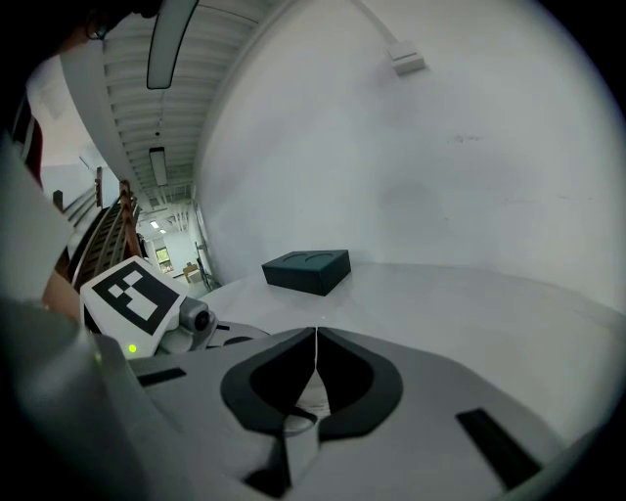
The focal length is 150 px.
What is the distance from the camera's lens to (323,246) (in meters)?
0.585

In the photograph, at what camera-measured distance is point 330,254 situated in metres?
0.420

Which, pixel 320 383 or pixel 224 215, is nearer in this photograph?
pixel 320 383

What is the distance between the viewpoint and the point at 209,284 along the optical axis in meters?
3.212

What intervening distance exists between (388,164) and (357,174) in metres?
0.096

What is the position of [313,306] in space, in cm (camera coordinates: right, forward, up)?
(-0.2, 31.0, -11.7)

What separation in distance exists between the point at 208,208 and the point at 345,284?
82.86 inches

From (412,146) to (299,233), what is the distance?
514mm

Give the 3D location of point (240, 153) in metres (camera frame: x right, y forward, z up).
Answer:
(-0.483, 0.794, 0.649)

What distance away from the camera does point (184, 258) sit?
136.92 inches

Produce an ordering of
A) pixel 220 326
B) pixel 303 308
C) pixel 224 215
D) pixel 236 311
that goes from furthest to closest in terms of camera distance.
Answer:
pixel 224 215 > pixel 236 311 > pixel 303 308 > pixel 220 326

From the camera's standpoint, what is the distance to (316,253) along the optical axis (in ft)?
1.501

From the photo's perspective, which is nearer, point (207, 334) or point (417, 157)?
point (207, 334)

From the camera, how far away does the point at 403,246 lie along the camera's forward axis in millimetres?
382

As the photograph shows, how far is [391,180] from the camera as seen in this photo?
13.57 inches

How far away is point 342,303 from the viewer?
29.7 centimetres

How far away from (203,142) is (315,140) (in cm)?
184.5
